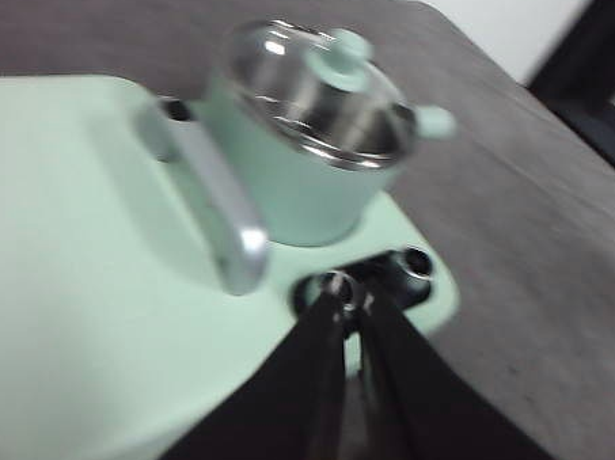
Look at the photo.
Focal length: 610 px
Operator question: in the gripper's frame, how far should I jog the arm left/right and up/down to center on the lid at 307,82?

35 mm to the left, 39 mm down

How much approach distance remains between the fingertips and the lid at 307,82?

342 mm

